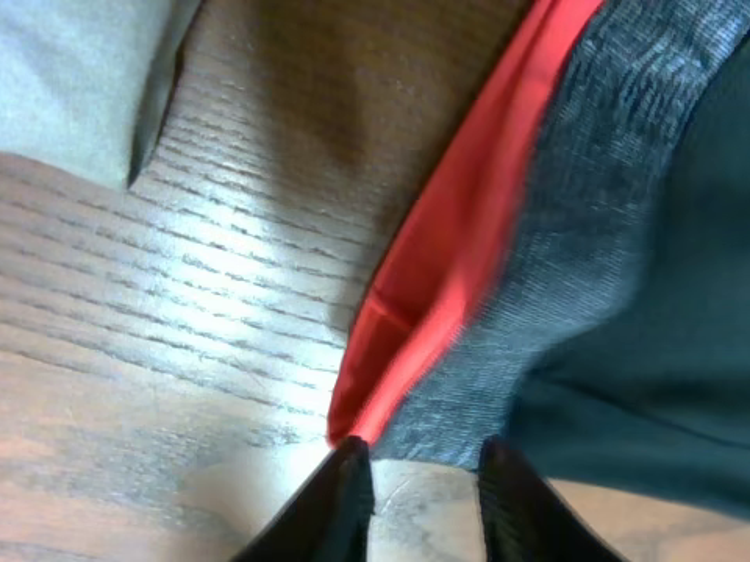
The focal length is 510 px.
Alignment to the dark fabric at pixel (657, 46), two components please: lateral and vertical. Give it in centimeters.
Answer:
right 6.0 centimeters, then up 7.0 centimeters
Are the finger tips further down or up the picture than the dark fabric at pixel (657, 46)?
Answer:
down
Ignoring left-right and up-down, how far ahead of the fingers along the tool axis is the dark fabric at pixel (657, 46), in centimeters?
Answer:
approx. 7.3 centimeters
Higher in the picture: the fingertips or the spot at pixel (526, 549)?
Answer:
the fingertips
